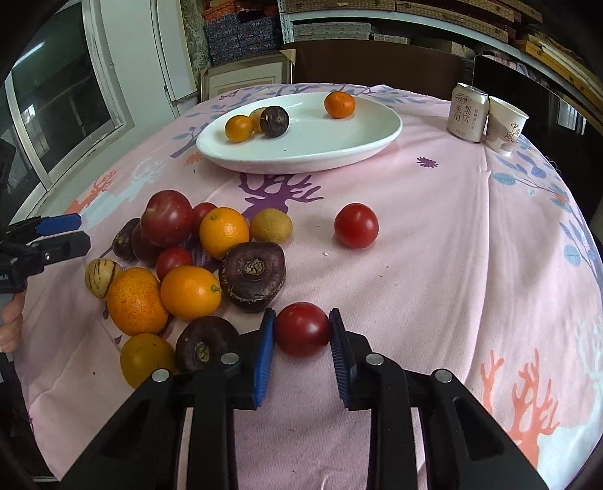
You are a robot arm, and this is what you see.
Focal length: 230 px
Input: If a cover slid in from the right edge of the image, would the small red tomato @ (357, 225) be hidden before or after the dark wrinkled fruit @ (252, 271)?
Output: Before.
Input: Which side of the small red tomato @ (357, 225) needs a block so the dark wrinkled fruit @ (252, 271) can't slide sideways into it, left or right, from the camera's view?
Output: Left.
